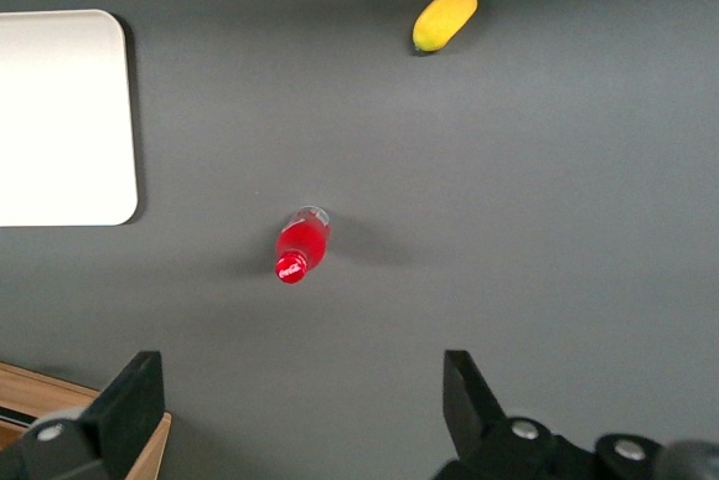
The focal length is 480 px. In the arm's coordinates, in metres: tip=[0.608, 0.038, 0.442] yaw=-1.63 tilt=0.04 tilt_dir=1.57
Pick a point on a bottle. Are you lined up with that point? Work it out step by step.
Bottle: pixel (301, 243)
Going straight down, the gripper lands at: (337, 190)
Gap right in the picture ≈ -0.031 m
Gap up in the picture ≈ -0.034 m
Picture right, in the arm's axes = (cos(yaw), sin(yaw)) = (cos(-1.63), sin(-1.63)) = (-0.059, -0.998)
Picture up, in the arm's axes = (-sin(yaw), cos(yaw)) = (0.998, -0.059)
Move = gap right * picture right + gap up * picture up = -0.031 * (-0.059, -0.998) + (-0.034) * (0.998, -0.059) = (-0.032, 0.033) m
Target = tip + move = (0.608, 0.038) + (-0.032, 0.033) = (0.576, 0.071) m
Length of the move = sqrt((-0.032)^2 + 0.033^2) = 0.046 m
Lined up (within 0.02 m)? 0.046 >= 0.02, so no
